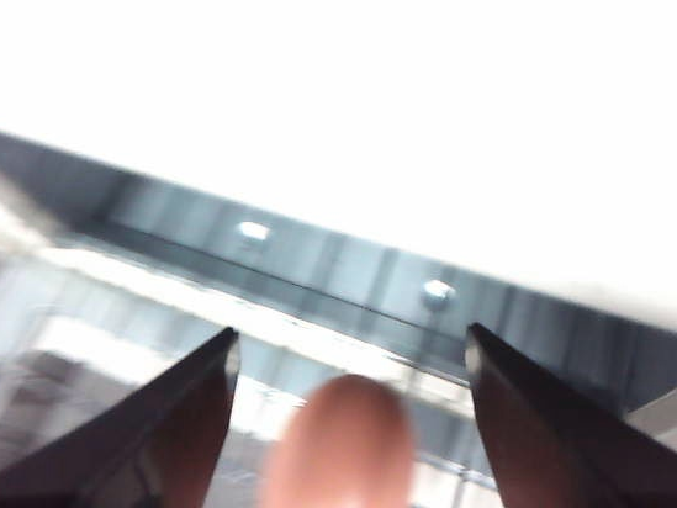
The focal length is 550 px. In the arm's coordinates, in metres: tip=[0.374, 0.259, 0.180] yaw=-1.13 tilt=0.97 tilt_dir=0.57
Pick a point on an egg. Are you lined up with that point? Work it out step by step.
Egg: at (342, 448)
Spot straight below the gripper: (355, 343)
Error right in the image ≈ -0.013 m
Error up in the image ≈ -0.013 m
Image right, in the arm's axes = (cos(yaw), sin(yaw)) = (cos(-1.13), sin(-1.13)) = (0.427, -0.904)
Image up, in the arm's axes = (-sin(yaw), cos(yaw)) = (0.904, 0.427)
Move = error right × image right + error up × image up = -0.013 × (0.427, -0.904) + (-0.013) × (0.904, 0.427) = (-0.017, 0.006) m
Goal = tip + move = (0.374, 0.259) + (-0.017, 0.006) = (0.357, 0.265) m
Length of the move = √((-0.017)² + 0.006²) = 0.018 m
Lined up (within 0.02 m)? 0.018 < 0.02, so yes
